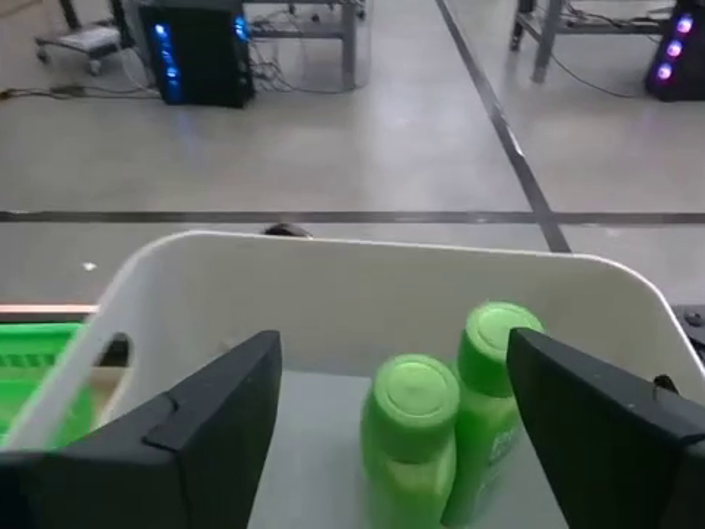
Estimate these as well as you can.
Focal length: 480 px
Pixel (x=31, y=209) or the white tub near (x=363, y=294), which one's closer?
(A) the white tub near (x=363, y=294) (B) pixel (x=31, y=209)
A

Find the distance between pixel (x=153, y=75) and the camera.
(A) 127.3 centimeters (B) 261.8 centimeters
B

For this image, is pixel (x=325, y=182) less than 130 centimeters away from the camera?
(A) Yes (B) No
B

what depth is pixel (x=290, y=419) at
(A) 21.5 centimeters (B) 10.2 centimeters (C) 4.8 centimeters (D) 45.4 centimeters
A

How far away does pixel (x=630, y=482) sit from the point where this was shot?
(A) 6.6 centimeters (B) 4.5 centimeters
A

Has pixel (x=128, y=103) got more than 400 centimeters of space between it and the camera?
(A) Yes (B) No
B

